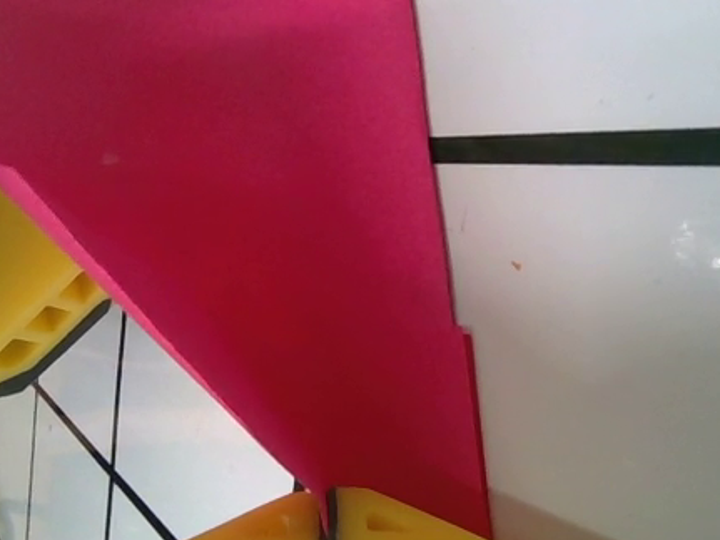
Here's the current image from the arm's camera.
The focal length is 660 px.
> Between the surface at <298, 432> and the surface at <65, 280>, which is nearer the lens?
The nearer one is the surface at <298, 432>.
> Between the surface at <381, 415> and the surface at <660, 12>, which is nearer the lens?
The nearer one is the surface at <660, 12>.
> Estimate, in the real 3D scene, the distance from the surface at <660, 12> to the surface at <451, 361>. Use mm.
About 50 millimeters.
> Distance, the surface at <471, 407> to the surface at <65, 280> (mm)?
~90 millimeters
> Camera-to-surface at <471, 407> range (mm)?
92 millimeters from the camera.
